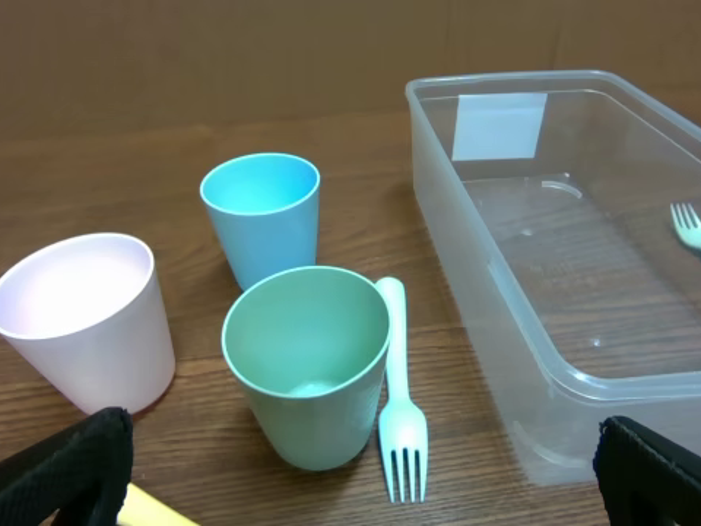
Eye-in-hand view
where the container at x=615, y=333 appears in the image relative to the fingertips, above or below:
above
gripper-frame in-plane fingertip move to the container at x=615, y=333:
right 164 mm / down 106 mm
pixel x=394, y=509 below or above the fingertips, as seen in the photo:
below
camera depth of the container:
312 mm
